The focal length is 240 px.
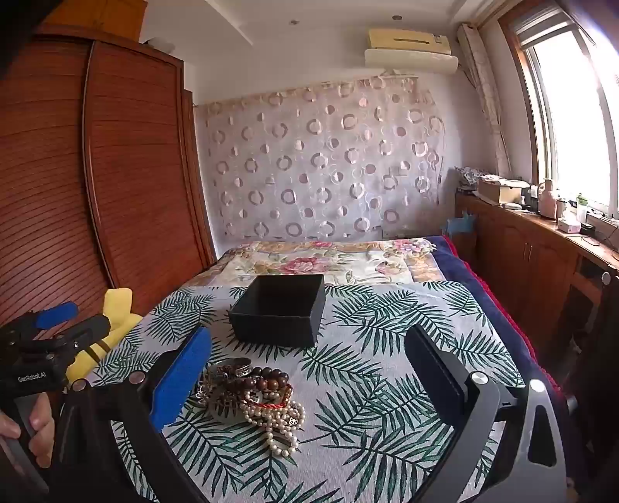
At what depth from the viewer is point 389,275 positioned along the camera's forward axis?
1099 mm

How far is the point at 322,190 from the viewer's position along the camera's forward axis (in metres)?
2.125

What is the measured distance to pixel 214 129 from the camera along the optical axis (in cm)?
200.7

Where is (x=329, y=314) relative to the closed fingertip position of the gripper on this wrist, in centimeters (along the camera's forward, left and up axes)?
(27.5, -3.6, -5.6)

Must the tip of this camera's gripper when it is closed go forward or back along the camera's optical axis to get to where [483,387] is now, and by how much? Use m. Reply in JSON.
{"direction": "back", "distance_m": 0.075}

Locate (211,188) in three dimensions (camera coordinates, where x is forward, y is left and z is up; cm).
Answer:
(225.1, 99.9, 75.5)

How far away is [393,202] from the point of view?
205.2cm

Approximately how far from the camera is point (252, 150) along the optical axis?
81.12 inches

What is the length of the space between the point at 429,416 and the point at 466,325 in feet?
0.586

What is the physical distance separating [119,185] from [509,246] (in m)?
2.180

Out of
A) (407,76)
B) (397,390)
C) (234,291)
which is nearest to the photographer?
(397,390)

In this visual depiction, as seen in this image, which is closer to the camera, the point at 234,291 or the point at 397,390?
the point at 397,390

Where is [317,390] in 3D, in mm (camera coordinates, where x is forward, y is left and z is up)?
(260, -11, -157)

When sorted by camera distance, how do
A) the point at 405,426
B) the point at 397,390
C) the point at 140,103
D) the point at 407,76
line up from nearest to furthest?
the point at 405,426 → the point at 397,390 → the point at 140,103 → the point at 407,76

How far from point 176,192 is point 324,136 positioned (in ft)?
4.499

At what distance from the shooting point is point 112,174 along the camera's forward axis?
71.4 cm

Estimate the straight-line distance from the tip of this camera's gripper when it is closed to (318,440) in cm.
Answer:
16.2

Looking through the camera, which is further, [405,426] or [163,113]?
[163,113]

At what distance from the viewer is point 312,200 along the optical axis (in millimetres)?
2174

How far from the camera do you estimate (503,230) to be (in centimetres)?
118.5

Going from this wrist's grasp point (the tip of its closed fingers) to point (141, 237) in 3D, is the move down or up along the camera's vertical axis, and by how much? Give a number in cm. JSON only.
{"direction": "up", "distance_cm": 14.8}

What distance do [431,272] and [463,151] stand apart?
156.1 cm

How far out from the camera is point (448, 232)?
1616 mm

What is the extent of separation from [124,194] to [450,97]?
2.615 metres

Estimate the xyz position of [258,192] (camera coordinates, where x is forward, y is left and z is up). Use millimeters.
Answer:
(2214, 484, 661)

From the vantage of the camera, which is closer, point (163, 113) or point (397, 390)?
point (397, 390)

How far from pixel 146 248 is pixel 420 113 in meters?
2.324
